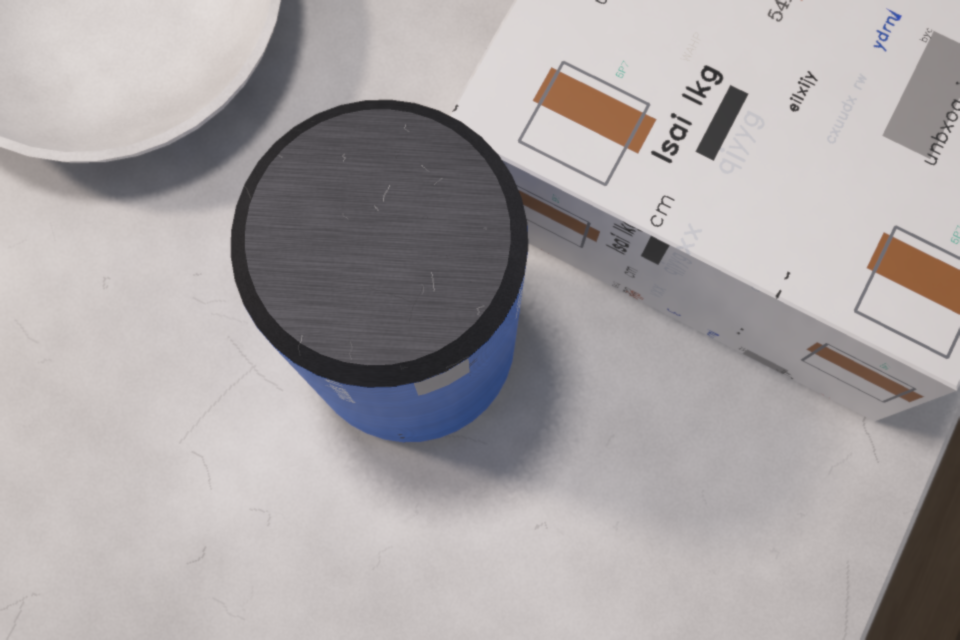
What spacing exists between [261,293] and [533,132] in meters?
0.10

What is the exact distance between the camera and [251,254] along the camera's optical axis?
25.3cm

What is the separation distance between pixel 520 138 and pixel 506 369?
69 millimetres

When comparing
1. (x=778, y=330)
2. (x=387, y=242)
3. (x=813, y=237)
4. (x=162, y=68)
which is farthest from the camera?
(x=162, y=68)

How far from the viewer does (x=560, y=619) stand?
35.6cm

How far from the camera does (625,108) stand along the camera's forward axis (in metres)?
0.32

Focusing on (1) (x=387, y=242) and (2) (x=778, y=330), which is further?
(2) (x=778, y=330)

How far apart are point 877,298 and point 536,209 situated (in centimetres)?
9.8

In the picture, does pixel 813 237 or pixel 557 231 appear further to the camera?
pixel 557 231

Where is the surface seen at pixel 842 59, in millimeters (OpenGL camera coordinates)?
(100, 72, -322)

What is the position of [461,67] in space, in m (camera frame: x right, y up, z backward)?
(-0.006, 0.085, -0.393)

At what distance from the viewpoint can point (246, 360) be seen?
372 millimetres

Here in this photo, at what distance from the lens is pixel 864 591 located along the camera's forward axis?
357mm

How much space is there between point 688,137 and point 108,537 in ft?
0.70

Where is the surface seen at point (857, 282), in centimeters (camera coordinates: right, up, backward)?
(10.0, 1.0, -30.8)

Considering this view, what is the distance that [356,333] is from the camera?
0.25 metres

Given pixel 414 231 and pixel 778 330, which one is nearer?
pixel 414 231

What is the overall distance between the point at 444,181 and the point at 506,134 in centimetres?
6.5

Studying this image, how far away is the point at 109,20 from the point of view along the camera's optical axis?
39.2cm

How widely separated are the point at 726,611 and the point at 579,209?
13.3 centimetres

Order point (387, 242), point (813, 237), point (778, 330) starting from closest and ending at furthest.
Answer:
point (387, 242) → point (813, 237) → point (778, 330)

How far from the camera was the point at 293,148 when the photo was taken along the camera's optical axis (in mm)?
258

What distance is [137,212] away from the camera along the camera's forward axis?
383 millimetres
